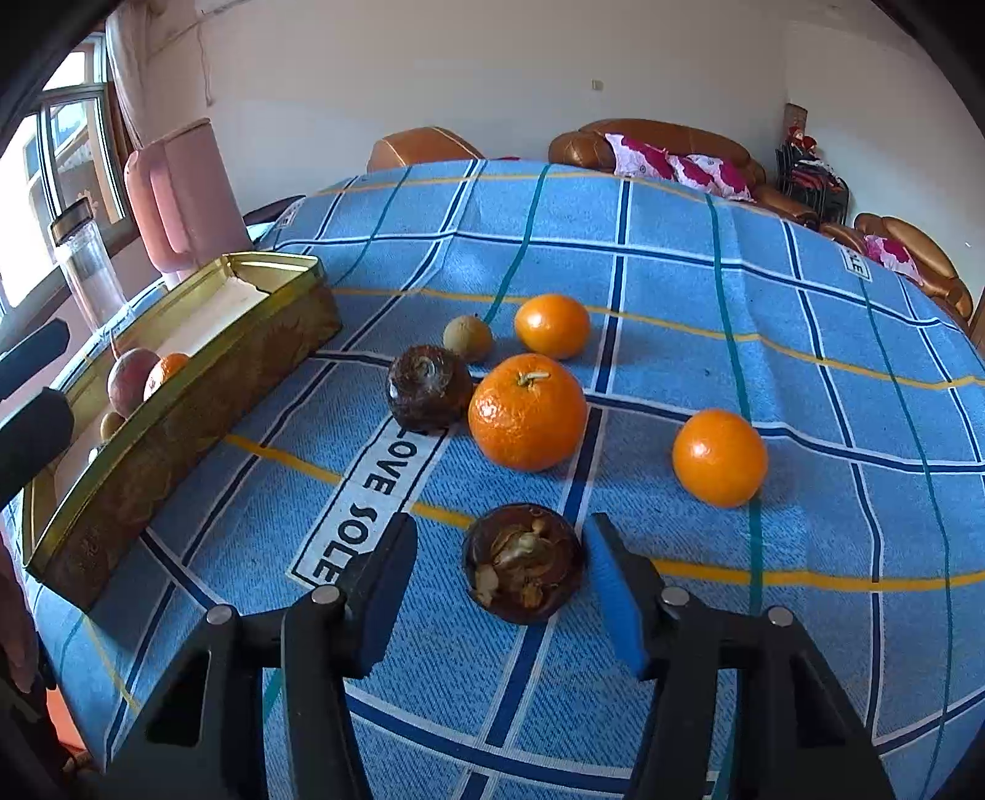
Relative to the camera, what is the 3D location of the mandarin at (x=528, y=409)? Give three values in inches along the axes x right, y down, z forward.
(0.4, -0.2, 5.2)
